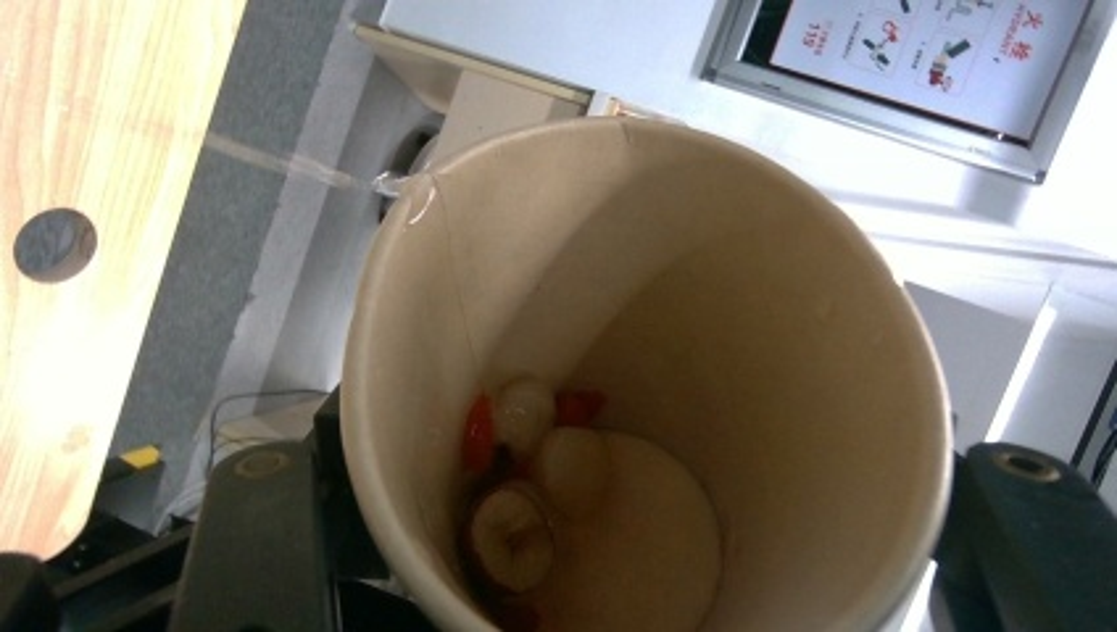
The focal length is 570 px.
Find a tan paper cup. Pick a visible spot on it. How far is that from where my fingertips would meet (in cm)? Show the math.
Where the fingertips would meet: pixel (601, 359), depth ≈ 11.2 cm
Tan paper cup: pixel (607, 256), depth ≈ 12.1 cm
Forward = object depth - fingertip depth = 12.1 - 11.2 = 0.9 cm
Right of the fingertips ≈ 0.2 cm
Down from the fingertips ≈ -2.1 cm
Distance = √(forward² + right² + down²) = √(0.9² + 0.2² + (-2.1)²) = 2.3 cm
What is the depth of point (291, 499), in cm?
6.4
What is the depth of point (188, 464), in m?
1.550
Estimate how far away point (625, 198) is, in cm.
10.7
